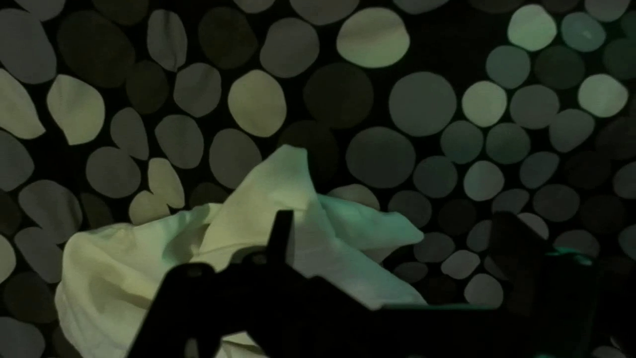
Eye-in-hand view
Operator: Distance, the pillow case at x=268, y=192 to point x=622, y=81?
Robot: 23.2 cm
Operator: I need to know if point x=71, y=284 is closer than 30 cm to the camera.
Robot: Yes
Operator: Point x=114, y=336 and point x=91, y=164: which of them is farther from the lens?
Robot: Point x=91, y=164
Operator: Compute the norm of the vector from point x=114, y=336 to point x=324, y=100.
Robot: 20.3 cm
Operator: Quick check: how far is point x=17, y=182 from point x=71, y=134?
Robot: 7.4 cm
